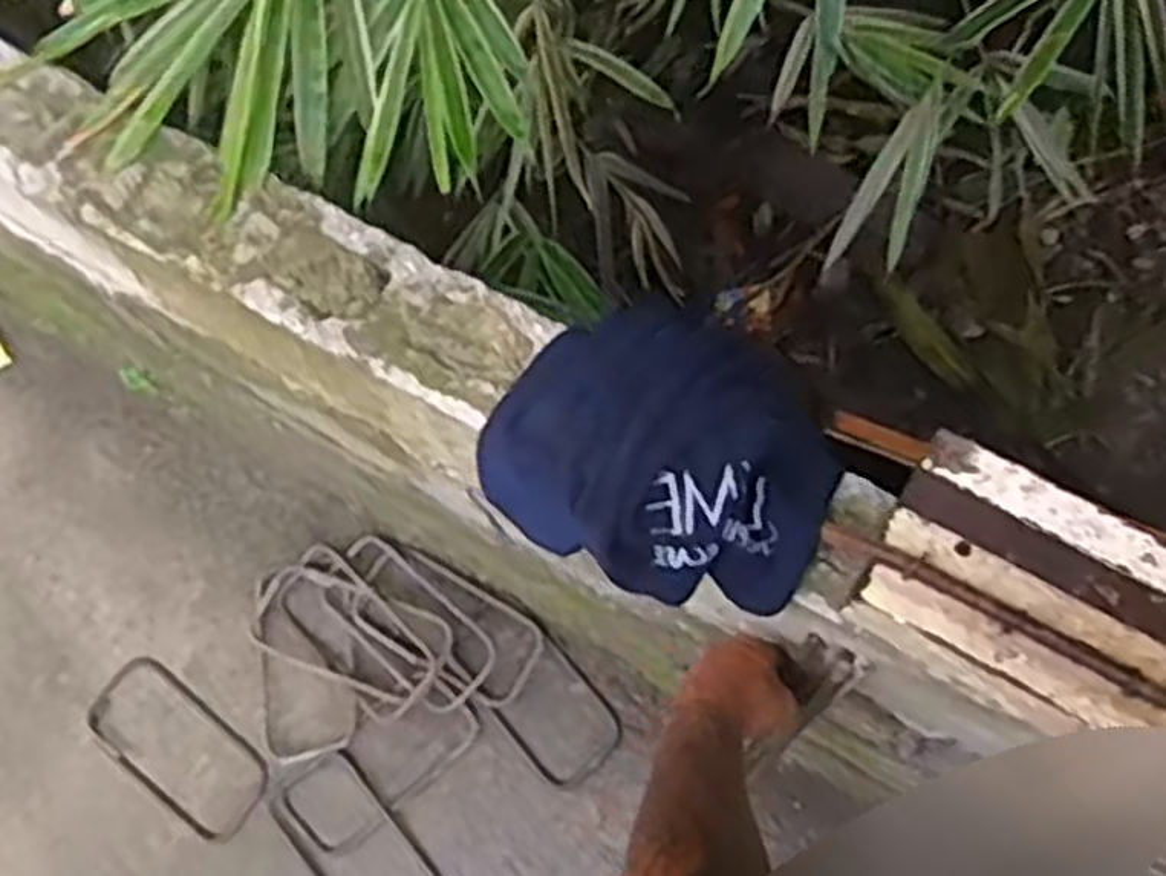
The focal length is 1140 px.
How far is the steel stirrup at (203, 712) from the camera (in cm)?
153.1
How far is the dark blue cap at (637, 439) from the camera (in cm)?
73.1
